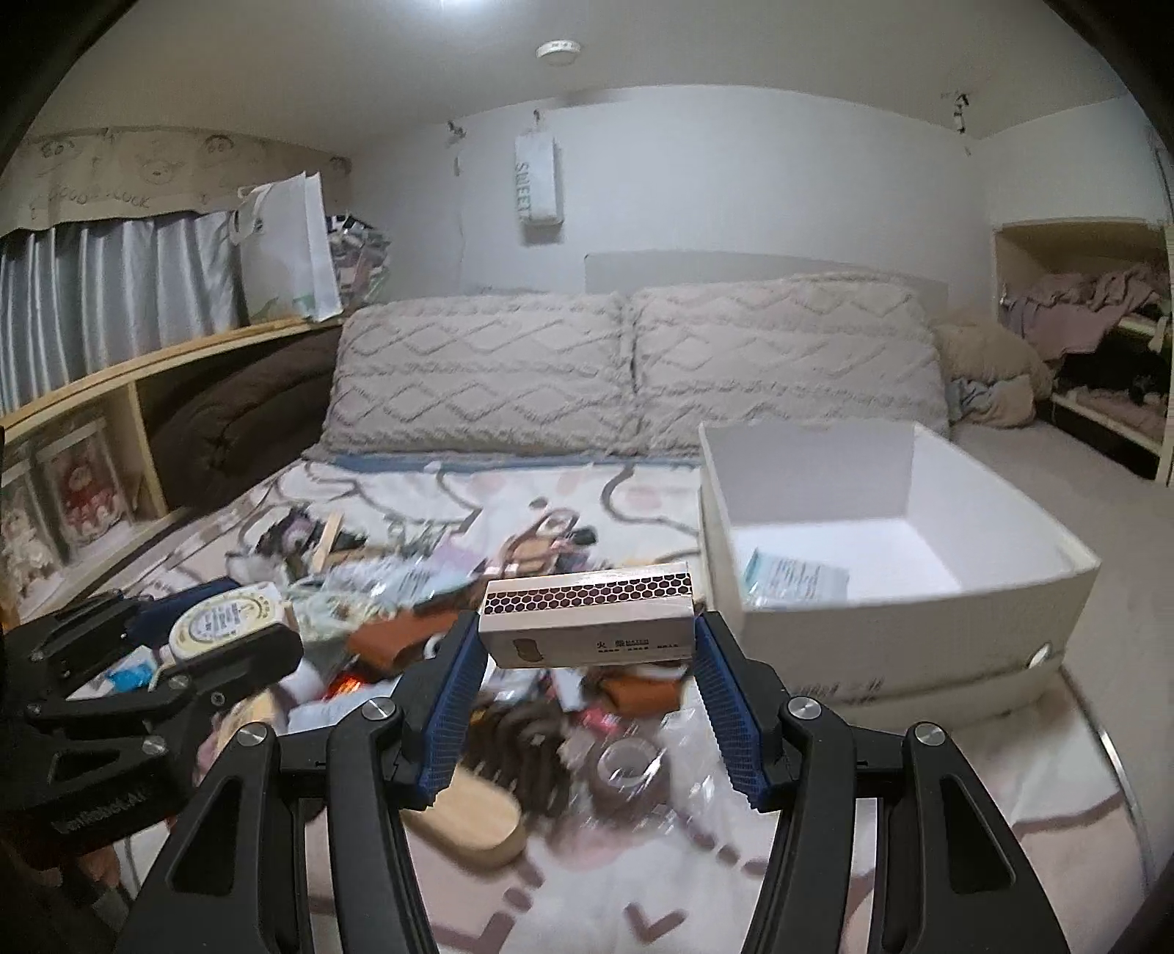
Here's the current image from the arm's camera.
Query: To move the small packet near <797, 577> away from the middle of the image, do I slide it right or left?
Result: right
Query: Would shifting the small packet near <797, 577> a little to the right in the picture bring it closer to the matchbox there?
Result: no
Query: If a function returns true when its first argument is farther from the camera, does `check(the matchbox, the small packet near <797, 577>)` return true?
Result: no
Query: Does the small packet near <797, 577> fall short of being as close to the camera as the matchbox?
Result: yes
